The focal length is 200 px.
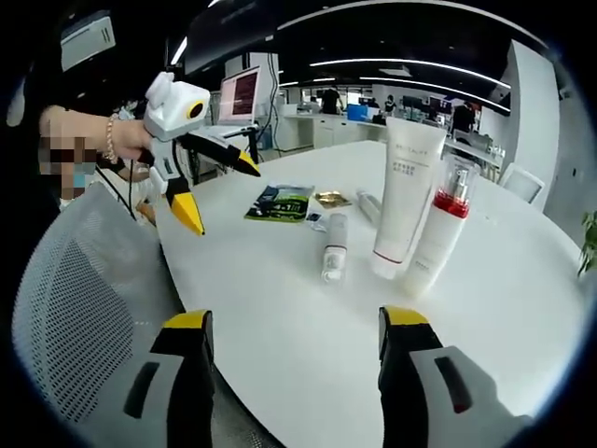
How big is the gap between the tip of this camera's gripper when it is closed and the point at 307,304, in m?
0.091

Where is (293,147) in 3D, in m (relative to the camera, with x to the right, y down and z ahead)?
(-0.050, -1.516, 3.681)

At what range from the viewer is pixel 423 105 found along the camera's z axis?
142.00 inches

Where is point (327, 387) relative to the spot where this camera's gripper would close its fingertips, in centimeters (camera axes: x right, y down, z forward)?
(1.7, 8.9, 0.2)

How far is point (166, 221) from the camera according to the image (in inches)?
14.83

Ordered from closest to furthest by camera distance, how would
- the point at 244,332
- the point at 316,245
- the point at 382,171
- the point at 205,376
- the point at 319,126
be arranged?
the point at 205,376, the point at 244,332, the point at 316,245, the point at 382,171, the point at 319,126

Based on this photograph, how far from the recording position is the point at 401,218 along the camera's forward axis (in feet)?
0.616

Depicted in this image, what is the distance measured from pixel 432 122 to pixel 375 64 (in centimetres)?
273.5

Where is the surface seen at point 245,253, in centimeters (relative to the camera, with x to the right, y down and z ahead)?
(-7.5, 4.3, 28.9)

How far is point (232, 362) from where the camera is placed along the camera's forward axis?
0.152m

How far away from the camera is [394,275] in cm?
23.2

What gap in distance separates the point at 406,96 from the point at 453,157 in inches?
233.22

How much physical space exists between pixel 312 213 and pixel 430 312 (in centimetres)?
26.7

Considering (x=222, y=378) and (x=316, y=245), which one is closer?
(x=222, y=378)

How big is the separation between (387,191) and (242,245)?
224mm

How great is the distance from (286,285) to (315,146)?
3062 mm

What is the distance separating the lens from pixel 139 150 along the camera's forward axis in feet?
0.652

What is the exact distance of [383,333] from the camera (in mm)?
86

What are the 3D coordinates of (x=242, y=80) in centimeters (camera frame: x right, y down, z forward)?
(-21.9, -58.8, 62.6)

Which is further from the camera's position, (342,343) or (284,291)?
(284,291)

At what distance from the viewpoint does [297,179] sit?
0.525 meters

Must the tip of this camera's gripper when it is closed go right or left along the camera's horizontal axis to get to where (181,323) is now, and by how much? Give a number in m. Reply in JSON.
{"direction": "left", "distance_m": 0.073}

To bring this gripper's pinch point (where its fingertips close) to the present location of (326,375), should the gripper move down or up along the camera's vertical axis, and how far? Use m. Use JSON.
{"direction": "down", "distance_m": 0.082}

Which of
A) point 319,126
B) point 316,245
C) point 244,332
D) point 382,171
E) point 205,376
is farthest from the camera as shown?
point 319,126

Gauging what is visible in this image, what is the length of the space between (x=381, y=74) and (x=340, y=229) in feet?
20.442

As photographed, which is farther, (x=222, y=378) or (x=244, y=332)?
(x=244, y=332)

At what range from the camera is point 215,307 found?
0.208m
